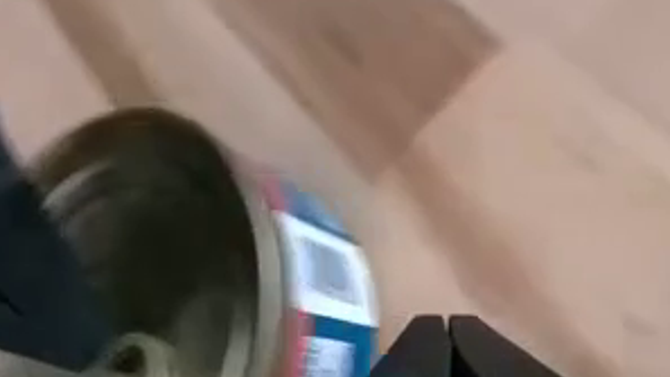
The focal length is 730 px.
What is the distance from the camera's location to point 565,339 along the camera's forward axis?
13.7 centimetres

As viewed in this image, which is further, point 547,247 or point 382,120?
point 382,120

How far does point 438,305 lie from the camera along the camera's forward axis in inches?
6.03

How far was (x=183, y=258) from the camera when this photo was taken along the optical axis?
0.144 m

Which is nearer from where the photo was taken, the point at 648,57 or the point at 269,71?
the point at 648,57

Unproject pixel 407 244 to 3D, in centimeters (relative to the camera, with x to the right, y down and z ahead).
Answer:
(1.6, 1.3, 16.1)

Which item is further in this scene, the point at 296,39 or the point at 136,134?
the point at 296,39

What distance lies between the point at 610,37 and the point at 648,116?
2.0 centimetres

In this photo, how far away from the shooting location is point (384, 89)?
17.6 centimetres

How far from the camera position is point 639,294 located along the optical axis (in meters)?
0.132

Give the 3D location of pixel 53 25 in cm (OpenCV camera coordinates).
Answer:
(-9.6, -5.5, 25.8)

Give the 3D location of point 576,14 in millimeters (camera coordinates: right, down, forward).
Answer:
(52, -37, 155)

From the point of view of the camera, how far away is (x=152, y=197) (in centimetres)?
15.3

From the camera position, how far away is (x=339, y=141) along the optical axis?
0.587 feet

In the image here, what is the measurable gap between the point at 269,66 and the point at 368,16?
1.22 inches

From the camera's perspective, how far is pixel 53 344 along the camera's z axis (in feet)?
0.471

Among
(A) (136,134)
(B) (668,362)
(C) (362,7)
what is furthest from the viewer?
(C) (362,7)

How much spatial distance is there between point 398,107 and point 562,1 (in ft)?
0.143

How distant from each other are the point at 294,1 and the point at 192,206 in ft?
0.258

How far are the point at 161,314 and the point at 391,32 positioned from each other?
87 mm

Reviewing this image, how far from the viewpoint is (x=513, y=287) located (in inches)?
5.74

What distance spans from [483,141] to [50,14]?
17.3cm

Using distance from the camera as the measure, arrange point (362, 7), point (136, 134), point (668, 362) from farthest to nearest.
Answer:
1. point (362, 7)
2. point (136, 134)
3. point (668, 362)
